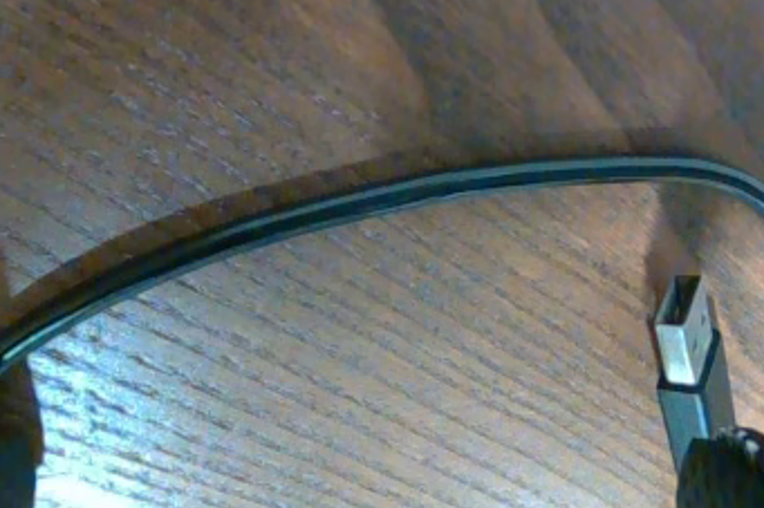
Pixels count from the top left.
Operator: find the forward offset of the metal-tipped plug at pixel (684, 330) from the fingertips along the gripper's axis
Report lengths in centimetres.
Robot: about 1.8 cm
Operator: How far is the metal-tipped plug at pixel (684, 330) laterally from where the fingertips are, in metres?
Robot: right: 0.049 m
